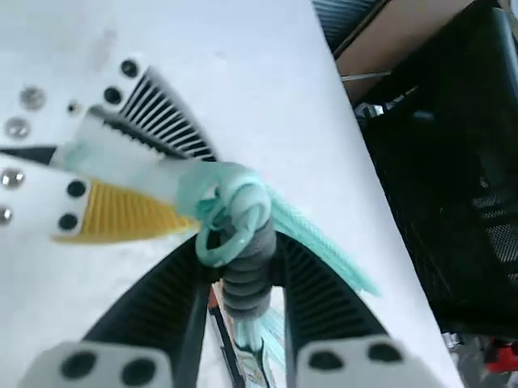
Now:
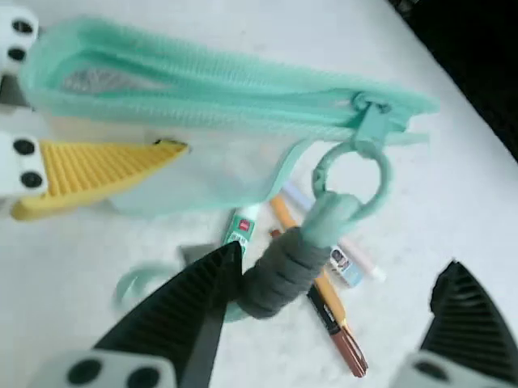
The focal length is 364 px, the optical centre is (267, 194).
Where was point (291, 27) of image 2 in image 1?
[296, 129]
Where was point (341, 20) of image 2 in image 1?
[336, 138]
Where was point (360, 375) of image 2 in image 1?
out of view
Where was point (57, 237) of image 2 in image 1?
[26, 242]
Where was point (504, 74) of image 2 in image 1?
[447, 226]
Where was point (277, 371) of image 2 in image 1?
out of view
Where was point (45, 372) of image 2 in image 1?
on the gripper
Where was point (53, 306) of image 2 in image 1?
out of view
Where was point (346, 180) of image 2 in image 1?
hidden
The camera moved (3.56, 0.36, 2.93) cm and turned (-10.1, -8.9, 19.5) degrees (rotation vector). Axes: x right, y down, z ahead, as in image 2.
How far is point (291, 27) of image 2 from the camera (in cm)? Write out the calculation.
Match in image 1: (296, 129)
Lens distortion: small
Without the rotation = (296, 129) rotated by (10.1, 8.9, -19.5) degrees = (319, 42)
Shift in x = 319 - 291 = 28 px
Pixels from centre = 319 - 267 = 52 px
Depth = (focal length * move right - pixels from centre * move ahead) / shift = (364 * 3.56 - 52 * 2.93) / 28 = (1295.84 - 152.36) / 28 = 1143.48 / 28 = 40.8 cm
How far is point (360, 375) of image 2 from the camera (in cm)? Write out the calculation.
Match in image 1: out of view, so can't triangulate
Estimated depth: about 30.3 cm
